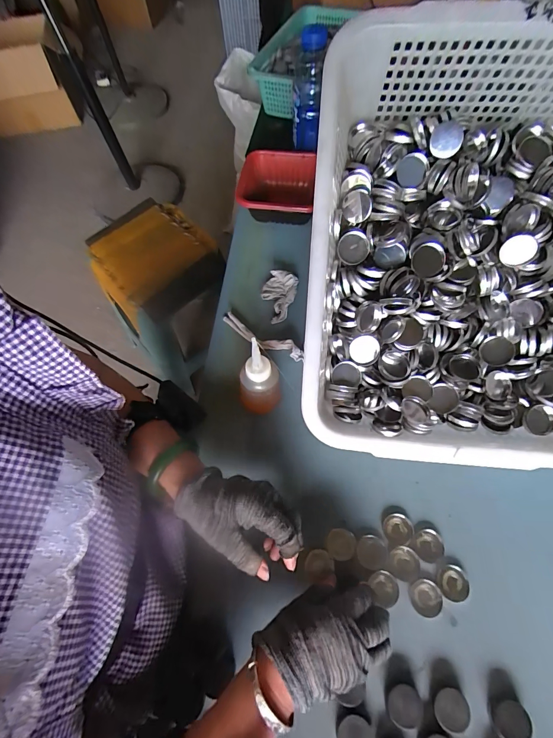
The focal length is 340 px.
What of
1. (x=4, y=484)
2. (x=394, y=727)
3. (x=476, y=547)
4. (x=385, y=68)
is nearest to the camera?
(x=4, y=484)

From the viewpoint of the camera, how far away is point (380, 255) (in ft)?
1.300

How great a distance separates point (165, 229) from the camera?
93.3 cm

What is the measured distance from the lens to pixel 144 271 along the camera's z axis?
864 millimetres

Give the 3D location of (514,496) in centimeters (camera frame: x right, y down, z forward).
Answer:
(28.8, 15.4, 41.1)

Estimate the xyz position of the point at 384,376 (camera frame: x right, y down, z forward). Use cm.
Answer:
(12.4, 0.8, 38.9)

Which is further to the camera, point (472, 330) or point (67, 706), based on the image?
point (472, 330)

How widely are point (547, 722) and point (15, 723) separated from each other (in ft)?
1.507

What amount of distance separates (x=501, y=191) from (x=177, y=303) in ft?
2.213

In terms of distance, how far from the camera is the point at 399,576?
1.252ft

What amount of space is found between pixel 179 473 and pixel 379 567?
0.819 feet

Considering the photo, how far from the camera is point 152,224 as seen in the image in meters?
0.947

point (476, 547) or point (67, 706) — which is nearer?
point (67, 706)

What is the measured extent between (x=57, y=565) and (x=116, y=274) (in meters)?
0.800

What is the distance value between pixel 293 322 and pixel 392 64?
0.319 metres

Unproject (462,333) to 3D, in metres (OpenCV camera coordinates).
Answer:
(0.218, -0.042, 0.399)

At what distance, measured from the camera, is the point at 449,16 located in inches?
12.25

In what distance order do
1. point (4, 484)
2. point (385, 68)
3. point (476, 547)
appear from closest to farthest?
point (4, 484)
point (385, 68)
point (476, 547)

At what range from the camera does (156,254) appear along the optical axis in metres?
0.898

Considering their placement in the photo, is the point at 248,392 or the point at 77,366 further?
the point at 248,392

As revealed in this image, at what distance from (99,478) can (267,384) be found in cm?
21.6

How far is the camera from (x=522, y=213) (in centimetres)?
38.7

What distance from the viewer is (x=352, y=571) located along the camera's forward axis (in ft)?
1.261
